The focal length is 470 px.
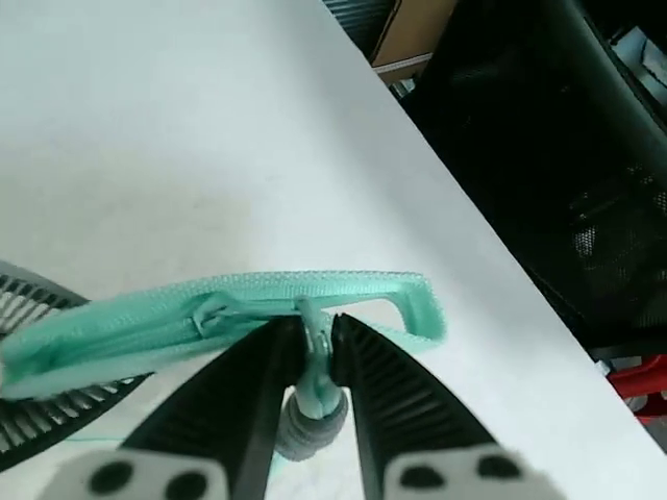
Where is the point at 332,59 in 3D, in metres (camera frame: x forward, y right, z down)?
(0.530, -0.013, -0.215)

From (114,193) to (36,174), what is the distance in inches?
2.10

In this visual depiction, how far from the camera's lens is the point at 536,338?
0.515m

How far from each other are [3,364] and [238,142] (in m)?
0.330

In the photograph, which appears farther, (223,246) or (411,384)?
(223,246)

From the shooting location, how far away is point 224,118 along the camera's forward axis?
44.5cm

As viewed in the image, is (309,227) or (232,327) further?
(309,227)

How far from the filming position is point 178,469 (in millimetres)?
76

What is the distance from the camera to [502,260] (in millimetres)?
531

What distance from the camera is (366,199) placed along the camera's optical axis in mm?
481

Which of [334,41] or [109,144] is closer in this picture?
[109,144]

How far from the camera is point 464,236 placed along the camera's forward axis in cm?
51.8

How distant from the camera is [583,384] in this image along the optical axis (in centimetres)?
52.1

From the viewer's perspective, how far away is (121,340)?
140 mm

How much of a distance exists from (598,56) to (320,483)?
1.377 ft

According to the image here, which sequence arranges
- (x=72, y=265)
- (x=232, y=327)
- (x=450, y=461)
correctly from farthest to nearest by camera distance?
1. (x=72, y=265)
2. (x=232, y=327)
3. (x=450, y=461)

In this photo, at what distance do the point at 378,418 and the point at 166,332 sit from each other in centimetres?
7.8

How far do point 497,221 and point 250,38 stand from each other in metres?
0.360

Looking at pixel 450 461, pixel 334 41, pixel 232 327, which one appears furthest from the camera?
pixel 334 41

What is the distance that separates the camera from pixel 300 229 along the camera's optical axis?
43.5cm

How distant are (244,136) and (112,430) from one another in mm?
272

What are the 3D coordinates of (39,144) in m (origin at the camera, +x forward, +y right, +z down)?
(0.361, -0.234, -0.081)

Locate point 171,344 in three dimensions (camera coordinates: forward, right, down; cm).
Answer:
(14.4, -5.3, 2.9)
